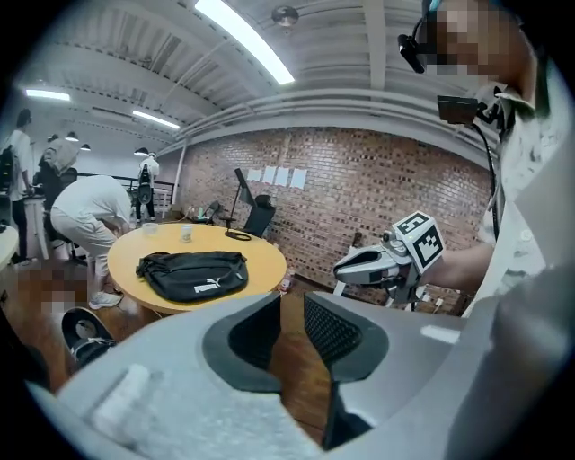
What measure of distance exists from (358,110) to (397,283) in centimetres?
211.9

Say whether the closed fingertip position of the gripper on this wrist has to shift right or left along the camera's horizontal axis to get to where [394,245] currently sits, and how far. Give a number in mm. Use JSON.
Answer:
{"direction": "right", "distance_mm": 177}

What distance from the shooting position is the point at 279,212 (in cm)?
213.3

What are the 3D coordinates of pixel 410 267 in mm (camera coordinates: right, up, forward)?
(191, -62, 166)

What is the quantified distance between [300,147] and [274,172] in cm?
57.0

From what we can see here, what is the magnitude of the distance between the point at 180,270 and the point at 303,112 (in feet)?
8.380

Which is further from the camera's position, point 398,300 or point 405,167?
point 405,167

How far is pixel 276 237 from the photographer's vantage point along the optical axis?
2183 mm

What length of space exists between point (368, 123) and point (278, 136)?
1452mm

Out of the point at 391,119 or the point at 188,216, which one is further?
the point at 188,216

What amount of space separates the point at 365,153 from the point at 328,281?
1862 millimetres

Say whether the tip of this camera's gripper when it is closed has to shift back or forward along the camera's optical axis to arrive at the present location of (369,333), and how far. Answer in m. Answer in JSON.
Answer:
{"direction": "back", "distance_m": 0.059}

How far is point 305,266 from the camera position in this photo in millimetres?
1989

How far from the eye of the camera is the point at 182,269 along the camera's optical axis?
375 millimetres

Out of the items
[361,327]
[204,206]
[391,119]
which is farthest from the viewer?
[204,206]

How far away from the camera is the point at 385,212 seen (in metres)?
1.488

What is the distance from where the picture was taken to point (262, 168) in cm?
224.3

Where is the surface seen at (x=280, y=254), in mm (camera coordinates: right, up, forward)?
(-50, -182, 897)

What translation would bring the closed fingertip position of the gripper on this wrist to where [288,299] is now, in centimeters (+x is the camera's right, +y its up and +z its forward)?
(-0.1, -82.5, 142.8)

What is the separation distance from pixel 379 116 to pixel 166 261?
2.595 metres

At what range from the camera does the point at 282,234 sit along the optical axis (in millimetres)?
2130

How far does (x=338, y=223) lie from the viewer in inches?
69.27

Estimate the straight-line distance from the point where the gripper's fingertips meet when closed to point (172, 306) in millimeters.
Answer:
398

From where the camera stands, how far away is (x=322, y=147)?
5.852 ft

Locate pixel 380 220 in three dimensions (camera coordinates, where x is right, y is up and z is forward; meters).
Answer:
(1.162, 0.088, 1.522)

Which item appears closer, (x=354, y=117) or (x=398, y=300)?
(x=398, y=300)

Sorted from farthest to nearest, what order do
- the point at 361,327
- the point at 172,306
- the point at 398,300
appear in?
1. the point at 172,306
2. the point at 398,300
3. the point at 361,327
